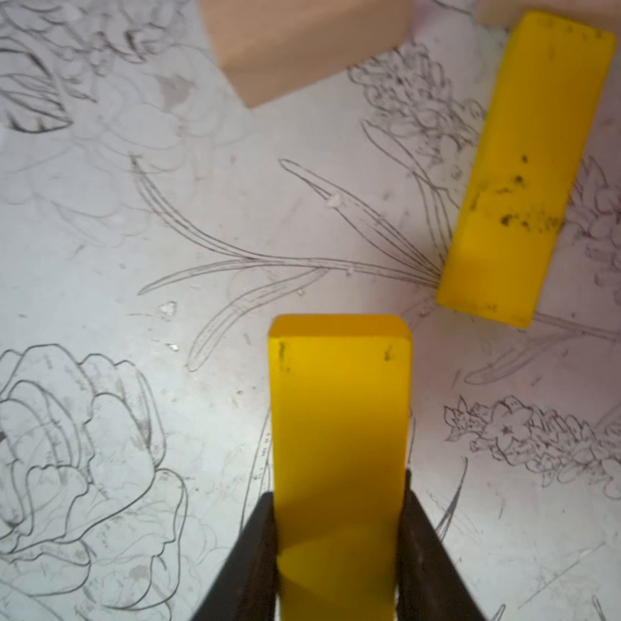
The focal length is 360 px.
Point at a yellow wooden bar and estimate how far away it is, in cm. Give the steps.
Position in the image: (557, 58)
Edge pixels: (477, 154), (572, 183)
Span in pixels = sqrt((572 - 477)^2 + (183 - 154)^2) = 99 px
True span ≈ 3.2 cm
Depth = focal length * true span / span in pixels = 360 * 3.2 / 99 = 11.6 cm
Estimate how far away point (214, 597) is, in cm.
6.3
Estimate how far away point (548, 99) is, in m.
0.115
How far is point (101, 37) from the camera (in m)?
0.128
